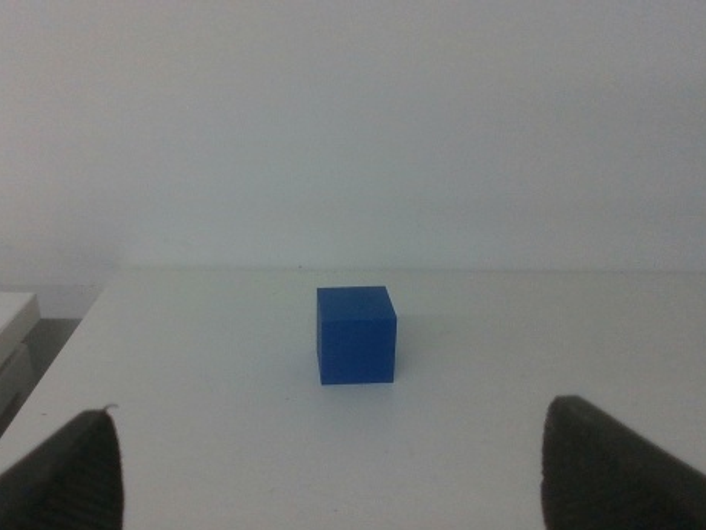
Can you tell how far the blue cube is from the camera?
449 millimetres
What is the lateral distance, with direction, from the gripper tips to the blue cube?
27 millimetres to the right
